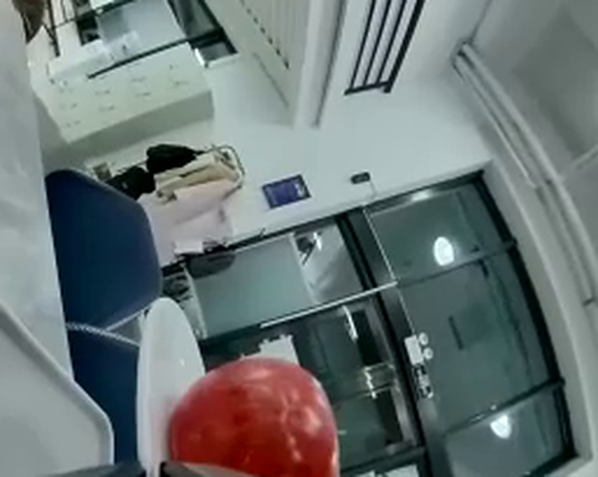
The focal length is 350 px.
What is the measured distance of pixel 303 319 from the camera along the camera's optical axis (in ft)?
12.004

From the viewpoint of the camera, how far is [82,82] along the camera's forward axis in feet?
11.475

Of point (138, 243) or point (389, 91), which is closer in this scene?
point (138, 243)

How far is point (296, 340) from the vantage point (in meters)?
3.568

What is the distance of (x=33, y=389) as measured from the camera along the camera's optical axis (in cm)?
23.1

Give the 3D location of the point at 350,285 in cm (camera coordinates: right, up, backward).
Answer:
(54.3, -47.7, -388.1)

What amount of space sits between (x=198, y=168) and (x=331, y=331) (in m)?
2.069

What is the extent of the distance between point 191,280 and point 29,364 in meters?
3.499

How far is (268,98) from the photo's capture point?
4251 millimetres

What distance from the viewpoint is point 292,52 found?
141.31 inches

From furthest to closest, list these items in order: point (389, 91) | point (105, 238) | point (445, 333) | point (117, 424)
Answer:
point (389, 91) > point (445, 333) > point (105, 238) > point (117, 424)

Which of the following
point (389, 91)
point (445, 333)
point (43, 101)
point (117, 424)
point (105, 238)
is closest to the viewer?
point (117, 424)

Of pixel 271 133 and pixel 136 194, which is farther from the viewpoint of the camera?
pixel 271 133

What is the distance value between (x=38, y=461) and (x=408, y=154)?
4440 millimetres

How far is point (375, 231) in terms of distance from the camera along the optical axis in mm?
4145

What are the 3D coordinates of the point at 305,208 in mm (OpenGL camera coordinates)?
(74, 308, -3782)

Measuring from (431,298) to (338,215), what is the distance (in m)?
1.340

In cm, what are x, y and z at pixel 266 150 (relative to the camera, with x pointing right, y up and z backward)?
(-32.5, 97.2, -396.7)

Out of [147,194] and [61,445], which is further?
[147,194]

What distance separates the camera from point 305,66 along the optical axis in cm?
338.6

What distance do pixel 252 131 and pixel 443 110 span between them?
7.831 ft

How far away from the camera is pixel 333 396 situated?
11.273ft

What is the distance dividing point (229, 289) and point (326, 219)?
133.2 cm
